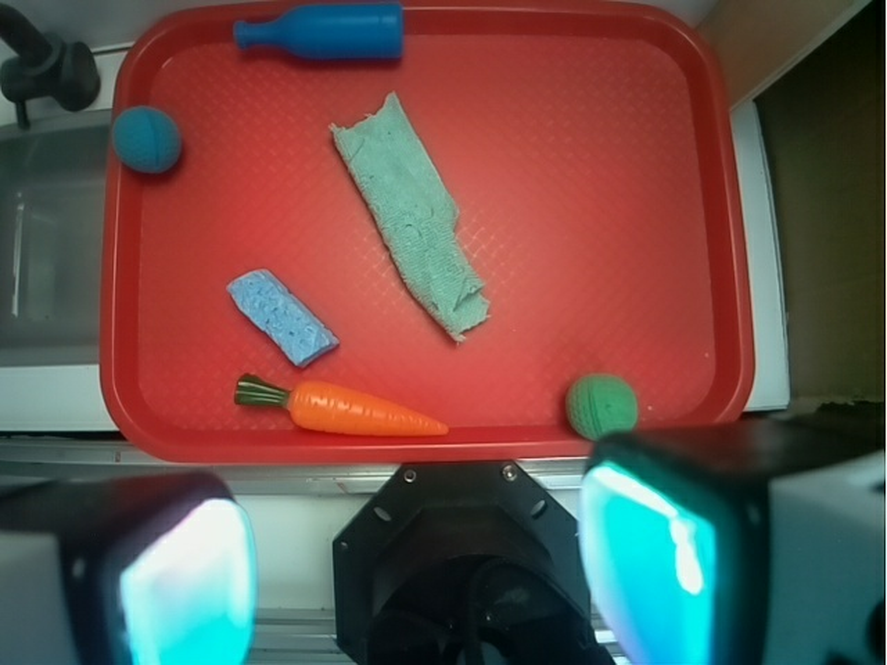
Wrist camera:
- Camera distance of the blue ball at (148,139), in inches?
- 10.7 inches
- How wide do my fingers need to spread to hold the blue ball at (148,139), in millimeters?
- 41 millimeters
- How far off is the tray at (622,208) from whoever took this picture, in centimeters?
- 30.6 centimeters
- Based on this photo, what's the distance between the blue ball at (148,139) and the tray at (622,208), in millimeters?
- 310 millimeters
